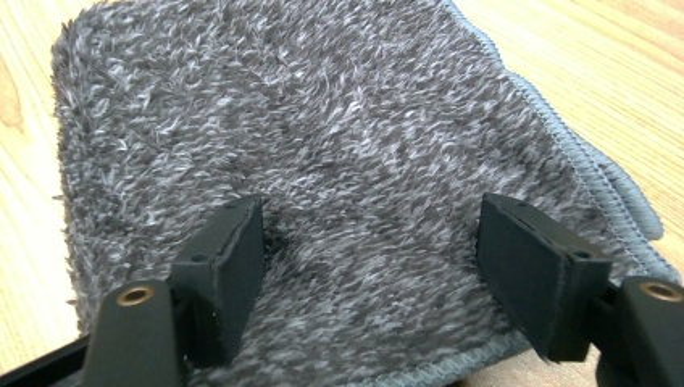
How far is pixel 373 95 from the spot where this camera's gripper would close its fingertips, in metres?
0.04

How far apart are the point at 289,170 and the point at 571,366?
0.286ft

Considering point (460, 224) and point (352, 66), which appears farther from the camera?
point (352, 66)

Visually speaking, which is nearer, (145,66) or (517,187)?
(517,187)

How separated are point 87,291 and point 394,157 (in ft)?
0.28

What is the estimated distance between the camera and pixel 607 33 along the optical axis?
0.16 m

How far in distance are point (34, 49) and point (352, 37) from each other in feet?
0.46

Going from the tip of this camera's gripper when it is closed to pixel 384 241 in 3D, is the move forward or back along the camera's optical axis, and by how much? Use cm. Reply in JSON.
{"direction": "back", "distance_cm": 2.1}

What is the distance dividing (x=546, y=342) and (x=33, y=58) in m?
0.21

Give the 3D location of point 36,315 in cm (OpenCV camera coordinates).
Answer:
(-8.8, 3.5, 10.1)

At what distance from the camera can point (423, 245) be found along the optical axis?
0.300 ft

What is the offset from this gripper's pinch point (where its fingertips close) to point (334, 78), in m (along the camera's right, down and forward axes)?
(-0.011, -0.046, 0.007)

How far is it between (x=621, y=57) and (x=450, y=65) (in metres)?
0.09

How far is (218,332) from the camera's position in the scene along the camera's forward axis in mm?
62

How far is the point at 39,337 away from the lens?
9.8 centimetres

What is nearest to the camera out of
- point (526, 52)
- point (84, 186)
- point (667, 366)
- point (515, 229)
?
point (667, 366)

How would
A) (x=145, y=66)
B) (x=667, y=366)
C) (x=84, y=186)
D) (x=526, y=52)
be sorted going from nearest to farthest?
(x=667, y=366) → (x=84, y=186) → (x=145, y=66) → (x=526, y=52)

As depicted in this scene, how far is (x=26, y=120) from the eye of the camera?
135mm

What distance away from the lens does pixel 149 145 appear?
10.2cm

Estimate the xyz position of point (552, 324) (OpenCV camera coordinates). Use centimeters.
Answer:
(3.8, 2.4, 6.3)

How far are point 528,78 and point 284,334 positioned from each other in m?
0.14

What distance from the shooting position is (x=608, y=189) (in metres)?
0.09

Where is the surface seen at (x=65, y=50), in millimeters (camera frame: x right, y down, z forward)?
(-99, -51, 124)

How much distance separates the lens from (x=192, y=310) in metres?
0.06

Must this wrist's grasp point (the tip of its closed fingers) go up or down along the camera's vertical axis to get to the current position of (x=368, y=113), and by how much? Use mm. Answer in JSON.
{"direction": "up", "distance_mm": 31}

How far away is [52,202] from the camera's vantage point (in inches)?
4.65

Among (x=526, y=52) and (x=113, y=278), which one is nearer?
(x=113, y=278)
